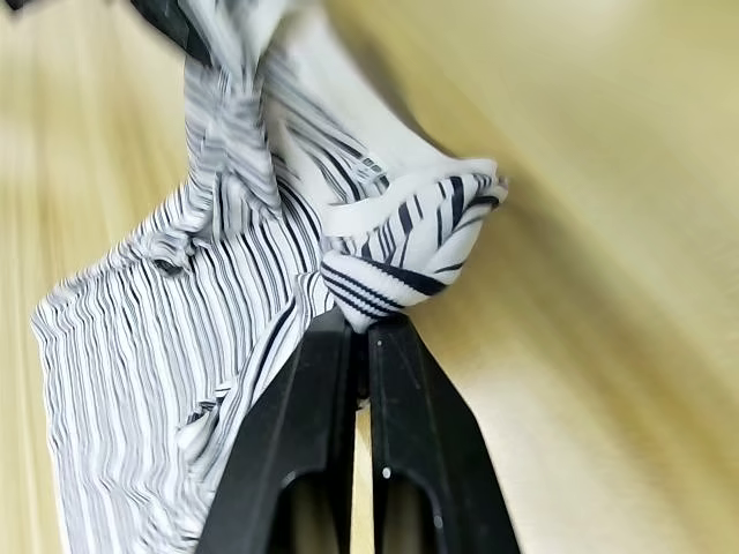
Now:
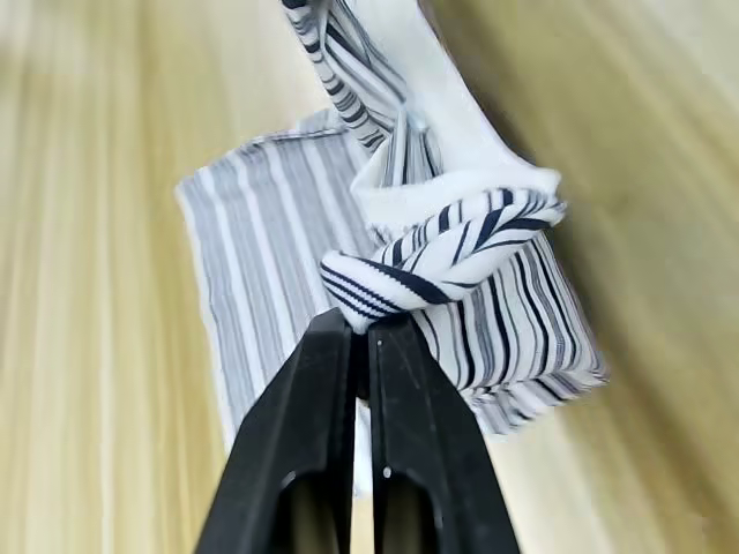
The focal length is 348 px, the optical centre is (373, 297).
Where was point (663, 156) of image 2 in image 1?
hidden
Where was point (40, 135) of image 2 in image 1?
out of view
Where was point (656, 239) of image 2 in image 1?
[451, 310]
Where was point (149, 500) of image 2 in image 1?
out of view
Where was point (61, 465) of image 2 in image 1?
out of view
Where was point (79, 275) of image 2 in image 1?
out of view
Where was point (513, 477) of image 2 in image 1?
out of view
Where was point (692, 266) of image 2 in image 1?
[488, 334]
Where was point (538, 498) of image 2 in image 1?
out of view
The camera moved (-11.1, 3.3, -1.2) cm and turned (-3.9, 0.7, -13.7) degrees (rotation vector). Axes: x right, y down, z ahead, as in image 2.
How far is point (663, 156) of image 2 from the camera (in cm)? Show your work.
Match in image 1: hidden, so can't triangulate
Depth ~ 18.6 cm
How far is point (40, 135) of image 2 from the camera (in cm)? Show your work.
Match in image 1: out of view, so can't triangulate
Depth ~ 52.7 cm
